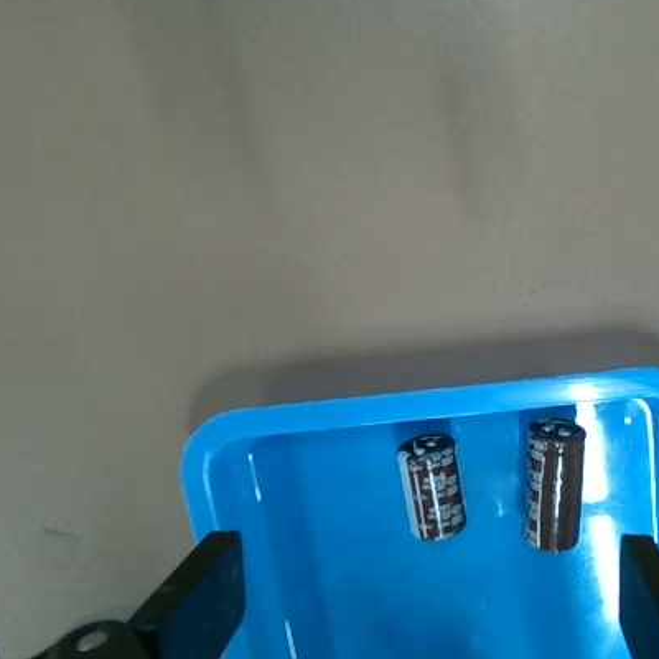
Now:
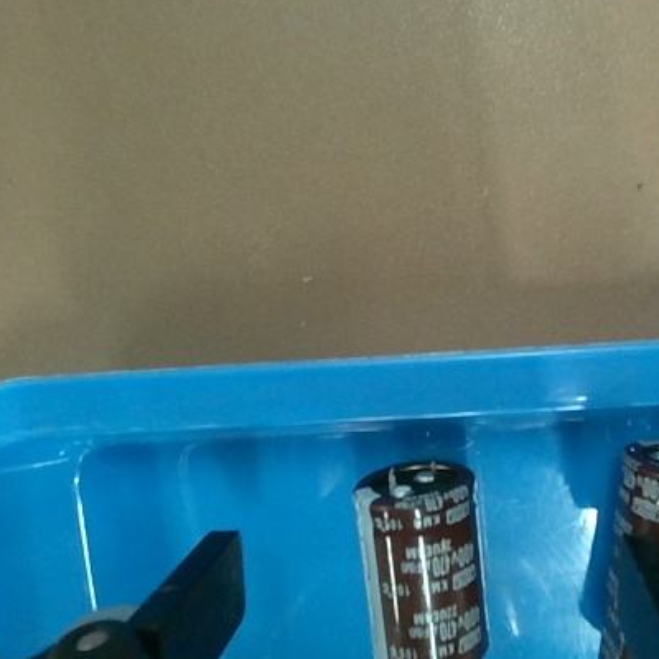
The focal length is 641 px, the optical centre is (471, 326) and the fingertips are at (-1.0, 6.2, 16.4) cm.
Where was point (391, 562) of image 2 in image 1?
[417, 485]
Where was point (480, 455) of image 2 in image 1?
[458, 430]
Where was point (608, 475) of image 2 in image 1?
[524, 437]
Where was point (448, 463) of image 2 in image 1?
[442, 435]
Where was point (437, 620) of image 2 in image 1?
[440, 510]
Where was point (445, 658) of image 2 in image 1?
[445, 527]
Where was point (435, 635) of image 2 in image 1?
[440, 517]
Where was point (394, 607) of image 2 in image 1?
[420, 505]
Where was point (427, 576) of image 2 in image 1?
[434, 490]
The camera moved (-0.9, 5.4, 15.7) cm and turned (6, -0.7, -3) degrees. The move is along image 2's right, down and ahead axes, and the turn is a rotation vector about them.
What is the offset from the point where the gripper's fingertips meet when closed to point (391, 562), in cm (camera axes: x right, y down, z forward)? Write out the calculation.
Same point in image 1: (417, 485)
Lens distortion: small
Without the rotation = (417, 485) rotated by (-6, 0.7, 3) degrees = (413, 555)
Parallax in x = 413 - 391 = 22 px
Pixels from centre = 413 - 471 = -58 px
Depth = (focal length * move right - pixels from centre * move ahead) / parallax = (641 * (-0.9) - (-58) * 15.7) / 22 = (-576.9 - (-910.6)) / 22 = 333.7 / 22 = 15.2 cm
Right of the camera = (x - centre x) * depth / focal length = (391 - 471) * 15.2 / 641 = -1.9 cm
Down from the camera = (y - centre y) * depth / focal length = (562 - 326) * 15.2 / 641 = 5.6 cm
From the fingertips = (right, down, depth) - fingertips = (-1.9, 5.6, 15.2) - (-1.0, 6.2, 16.4) = (-0.9, -0.6, -1.2) cm
If I closed now, would that point be between the fingertips? yes
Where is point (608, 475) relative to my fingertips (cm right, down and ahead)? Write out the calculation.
Same point in image 1: (524, 437)
Lens distortion: small
Without the rotation = (524, 437) rotated by (-6, 0.7, 3) degrees = (525, 511)
Parallax in x = 525 - 608 = -83 px
Pixels from centre = 525 - 471 = 54 px
Depth = (focal length * move right - pixels from centre * move ahead) / parallax = (641 * (-0.9) - 54 * 15.7) / (-83) = (-576.9 - 847.8) / (-83) = -1424.7 / (-83) = 17.2 cm
Right of the camera = (x - centre x) * depth / focal length = (608 - 471) * 17.2 / 641 = 3.7 cm
Down from the camera = (y - centre y) * depth / focal length = (475 - 326) * 17.2 / 641 = 4.0 cm
From the fingertips = (right, down, depth) - fingertips = (3.7, 4.0, 17.2) - (-1.0, 6.2, 16.4) = (4.7, -2.2, 0.8) cm
If I closed now, would that point be between the fingertips? no
